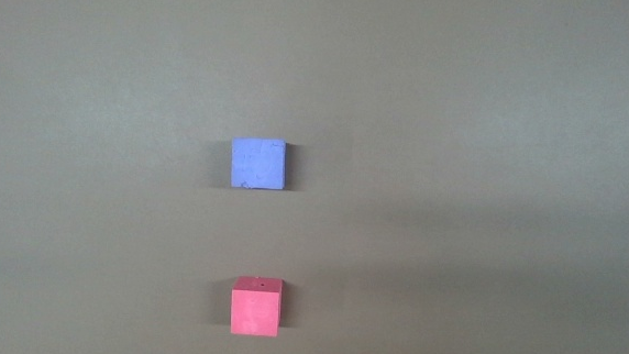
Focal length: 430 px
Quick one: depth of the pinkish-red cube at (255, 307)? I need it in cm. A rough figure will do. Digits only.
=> 54
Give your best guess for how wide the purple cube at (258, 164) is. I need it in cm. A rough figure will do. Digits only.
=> 6
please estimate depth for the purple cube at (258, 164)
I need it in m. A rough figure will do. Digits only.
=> 0.51
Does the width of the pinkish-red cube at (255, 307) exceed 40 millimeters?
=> Yes
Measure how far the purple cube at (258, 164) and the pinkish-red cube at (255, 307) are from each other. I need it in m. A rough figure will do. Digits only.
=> 0.18
